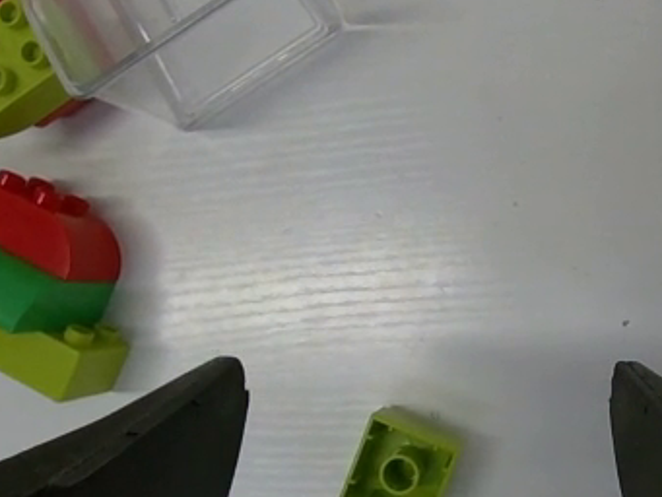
Query: Guess how far the lone small yellow-green square seen at (398, 470) is from the lens.
a. 0.398 m
b. 0.257 m
Result: b. 0.257 m
Query: Guess how far point (635, 496) is from the lens.
a. 0.066 m
b. 0.121 m
c. 0.223 m
d. 0.409 m
Result: b. 0.121 m
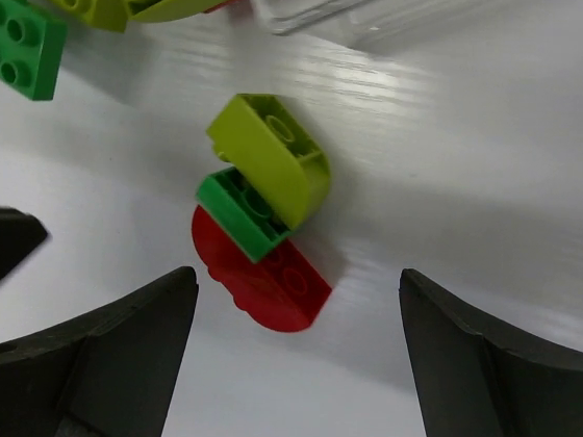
Query: Guess how far the green brick seen at (235, 215) is from the lens.
a. 0.210 m
b. 0.142 m
c. 0.309 m
Result: b. 0.142 m
Query: Guess how far the white worktop seen at (511, 165) is from the lens.
a. 0.142 m
b. 0.073 m
c. 0.276 m
Result: a. 0.142 m
